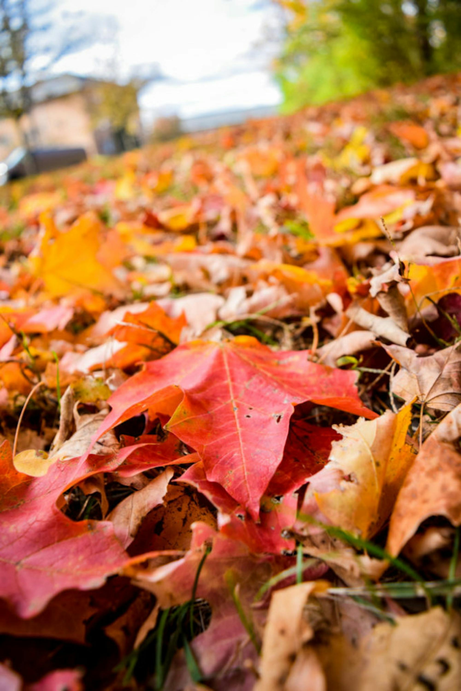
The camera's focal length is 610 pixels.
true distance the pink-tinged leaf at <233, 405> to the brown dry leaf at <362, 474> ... 6.8 cm
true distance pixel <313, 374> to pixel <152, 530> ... 9.9 cm
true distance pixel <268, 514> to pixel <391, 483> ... 4.7 cm
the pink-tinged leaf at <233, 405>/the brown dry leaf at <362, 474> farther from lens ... The pink-tinged leaf
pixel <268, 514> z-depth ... 22.3 cm
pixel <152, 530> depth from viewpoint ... 24.1 cm
